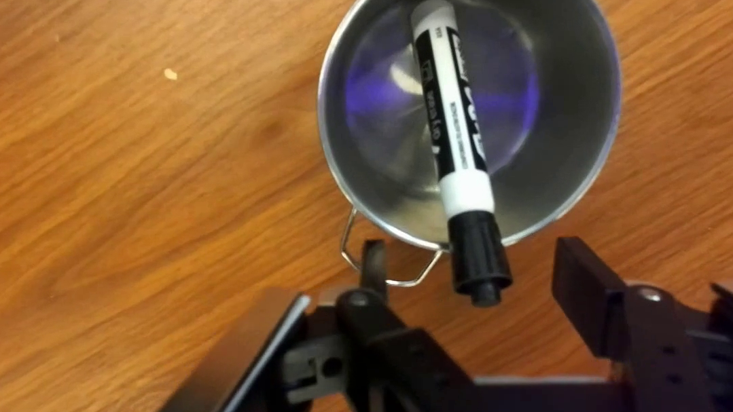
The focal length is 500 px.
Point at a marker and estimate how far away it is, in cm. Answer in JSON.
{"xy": [454, 115], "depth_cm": 16.7}
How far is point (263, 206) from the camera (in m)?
0.239
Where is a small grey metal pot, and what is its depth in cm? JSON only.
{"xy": [576, 75], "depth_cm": 17.6}
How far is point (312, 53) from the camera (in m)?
0.221
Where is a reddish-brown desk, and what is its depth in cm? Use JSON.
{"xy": [125, 182], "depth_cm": 23.5}
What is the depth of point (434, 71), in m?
0.177
